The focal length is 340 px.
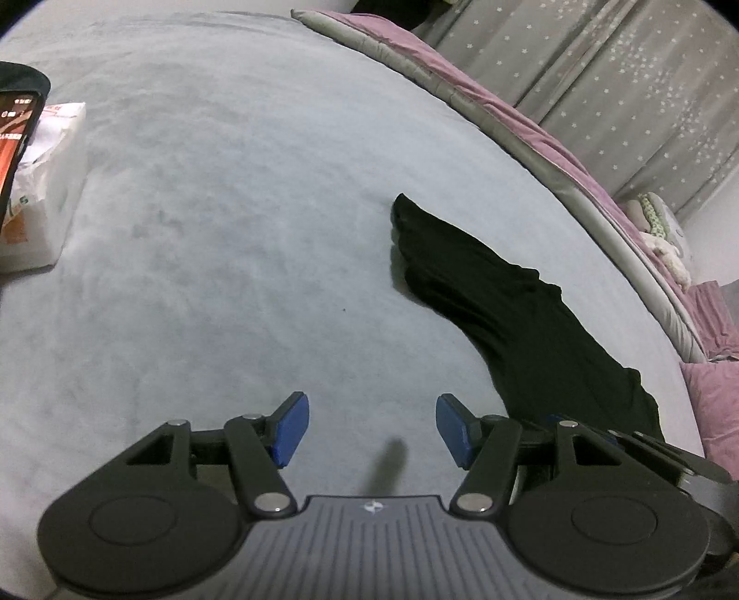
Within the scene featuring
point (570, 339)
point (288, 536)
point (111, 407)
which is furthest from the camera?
point (570, 339)

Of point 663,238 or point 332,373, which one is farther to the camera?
point 663,238

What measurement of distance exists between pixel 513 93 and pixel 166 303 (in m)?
2.334

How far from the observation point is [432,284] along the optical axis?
0.838 feet

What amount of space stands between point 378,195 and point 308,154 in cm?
7.8

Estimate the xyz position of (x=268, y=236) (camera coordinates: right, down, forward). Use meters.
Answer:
(-0.069, -0.053, 0.213)

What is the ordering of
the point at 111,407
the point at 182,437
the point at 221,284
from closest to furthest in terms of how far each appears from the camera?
the point at 182,437 → the point at 111,407 → the point at 221,284

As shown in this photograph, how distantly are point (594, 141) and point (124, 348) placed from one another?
2.453 metres

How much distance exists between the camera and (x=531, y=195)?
2.113 feet

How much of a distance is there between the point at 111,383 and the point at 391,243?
0.223 metres

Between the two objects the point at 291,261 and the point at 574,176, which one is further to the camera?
the point at 574,176

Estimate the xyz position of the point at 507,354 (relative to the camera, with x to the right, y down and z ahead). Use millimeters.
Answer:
(108, 30, 262)

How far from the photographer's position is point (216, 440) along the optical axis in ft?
0.277

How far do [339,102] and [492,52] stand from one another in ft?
6.531

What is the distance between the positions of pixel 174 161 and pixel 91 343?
157 millimetres

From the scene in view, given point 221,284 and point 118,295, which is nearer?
point 118,295

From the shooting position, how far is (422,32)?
68.53 inches

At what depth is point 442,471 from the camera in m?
0.179

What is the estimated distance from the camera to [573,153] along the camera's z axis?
5.817 feet

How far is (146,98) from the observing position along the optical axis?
0.233m

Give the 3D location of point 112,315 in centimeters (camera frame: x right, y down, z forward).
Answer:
(-12.8, -0.1, 13.2)

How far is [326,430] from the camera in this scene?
0.529 feet

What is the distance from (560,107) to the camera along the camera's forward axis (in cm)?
164.3
